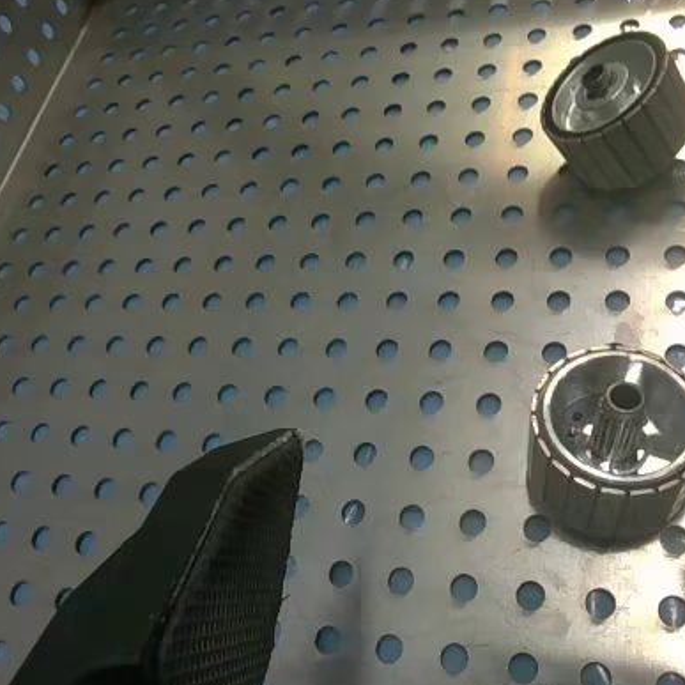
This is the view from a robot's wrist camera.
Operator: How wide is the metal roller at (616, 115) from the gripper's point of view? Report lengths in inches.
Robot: It's about 1.3 inches across.
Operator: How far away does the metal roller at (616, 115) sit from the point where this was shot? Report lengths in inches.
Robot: 6.9 inches from the camera.
